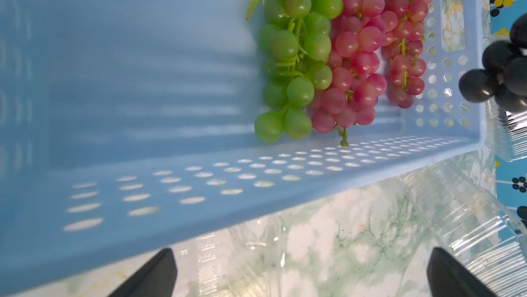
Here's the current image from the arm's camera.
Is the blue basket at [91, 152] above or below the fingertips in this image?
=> above
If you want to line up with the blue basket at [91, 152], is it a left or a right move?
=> left
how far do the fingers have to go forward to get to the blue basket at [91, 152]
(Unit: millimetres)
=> 42
